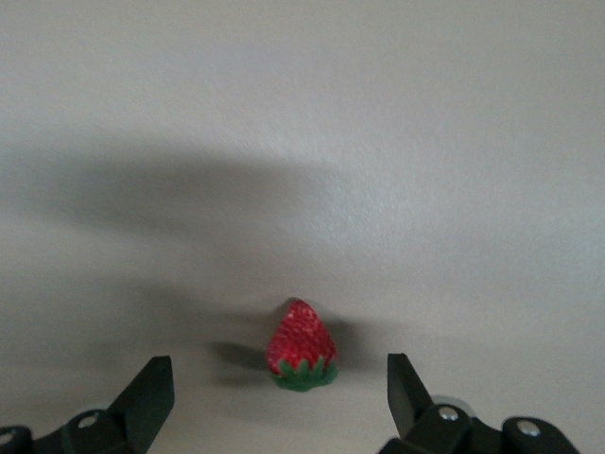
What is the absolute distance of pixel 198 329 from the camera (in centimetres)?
16.9

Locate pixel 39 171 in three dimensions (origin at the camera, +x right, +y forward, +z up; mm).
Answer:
(-112, 152, 24)

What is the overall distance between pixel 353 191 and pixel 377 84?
0.161ft

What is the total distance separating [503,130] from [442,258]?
0.222 ft

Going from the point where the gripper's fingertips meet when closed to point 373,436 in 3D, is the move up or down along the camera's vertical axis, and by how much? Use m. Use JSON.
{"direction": "down", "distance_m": 0.045}

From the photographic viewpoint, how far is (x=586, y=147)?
0.18 metres

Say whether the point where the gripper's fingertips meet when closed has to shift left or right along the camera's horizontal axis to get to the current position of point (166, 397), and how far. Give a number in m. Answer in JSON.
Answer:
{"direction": "left", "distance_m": 0.044}

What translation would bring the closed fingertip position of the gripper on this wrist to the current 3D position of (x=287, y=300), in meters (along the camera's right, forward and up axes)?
(0.003, 0.009, 0.026)

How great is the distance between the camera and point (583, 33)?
17.2 centimetres

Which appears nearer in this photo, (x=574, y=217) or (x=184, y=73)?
(x=184, y=73)

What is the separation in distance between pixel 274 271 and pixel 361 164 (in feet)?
0.21

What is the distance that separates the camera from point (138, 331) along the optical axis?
6.54 inches

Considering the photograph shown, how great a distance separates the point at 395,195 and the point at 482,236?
0.05 m

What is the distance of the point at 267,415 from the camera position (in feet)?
0.58

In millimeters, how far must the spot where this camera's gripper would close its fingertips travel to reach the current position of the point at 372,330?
47

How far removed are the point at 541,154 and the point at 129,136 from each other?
191mm

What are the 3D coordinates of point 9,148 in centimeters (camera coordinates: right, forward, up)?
(-12.2, 14.9, 3.3)

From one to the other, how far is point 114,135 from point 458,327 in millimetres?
182

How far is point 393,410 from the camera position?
140mm

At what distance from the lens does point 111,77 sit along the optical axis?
15.0cm

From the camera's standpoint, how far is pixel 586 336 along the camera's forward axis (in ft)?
0.62

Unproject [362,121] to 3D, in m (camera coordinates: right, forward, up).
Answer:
(0.026, 0.165, 0.048)

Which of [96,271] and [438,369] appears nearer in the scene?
[96,271]

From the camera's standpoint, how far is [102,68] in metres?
0.15
